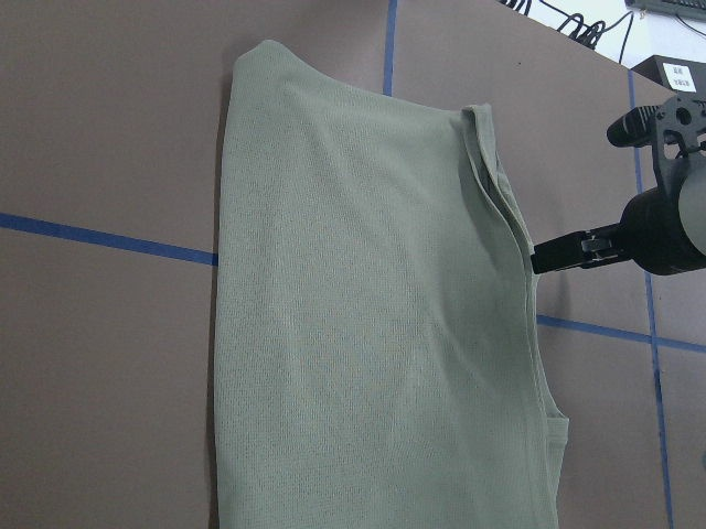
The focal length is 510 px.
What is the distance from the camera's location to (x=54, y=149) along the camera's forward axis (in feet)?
1.231

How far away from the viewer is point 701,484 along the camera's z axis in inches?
24.18

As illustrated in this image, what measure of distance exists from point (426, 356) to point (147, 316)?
0.245 metres

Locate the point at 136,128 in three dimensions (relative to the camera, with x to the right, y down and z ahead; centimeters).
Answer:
(-17.2, -11.0, 40.6)

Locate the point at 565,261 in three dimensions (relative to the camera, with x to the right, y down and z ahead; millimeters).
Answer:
(190, -5, 460)

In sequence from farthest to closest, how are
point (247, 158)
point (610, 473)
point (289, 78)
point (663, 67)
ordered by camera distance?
point (663, 67) > point (610, 473) > point (289, 78) > point (247, 158)

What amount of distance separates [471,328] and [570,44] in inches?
17.68

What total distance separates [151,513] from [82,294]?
0.522 ft

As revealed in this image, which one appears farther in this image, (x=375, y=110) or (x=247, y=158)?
(x=375, y=110)

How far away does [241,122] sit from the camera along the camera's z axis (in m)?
0.446

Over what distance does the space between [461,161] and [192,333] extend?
335mm

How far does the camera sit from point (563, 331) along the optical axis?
568 mm

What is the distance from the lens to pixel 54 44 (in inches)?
15.42

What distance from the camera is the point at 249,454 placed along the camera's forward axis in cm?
38.3

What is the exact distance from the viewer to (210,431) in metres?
0.382

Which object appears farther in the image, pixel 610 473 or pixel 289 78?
pixel 610 473

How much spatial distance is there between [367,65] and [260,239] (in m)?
0.229

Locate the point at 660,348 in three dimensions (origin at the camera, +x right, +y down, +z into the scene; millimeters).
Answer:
(381, 101, 636)

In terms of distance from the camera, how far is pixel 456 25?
602mm

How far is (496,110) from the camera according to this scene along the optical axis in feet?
1.973

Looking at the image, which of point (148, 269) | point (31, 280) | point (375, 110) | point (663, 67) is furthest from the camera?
point (663, 67)

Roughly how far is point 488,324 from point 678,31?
0.871 meters
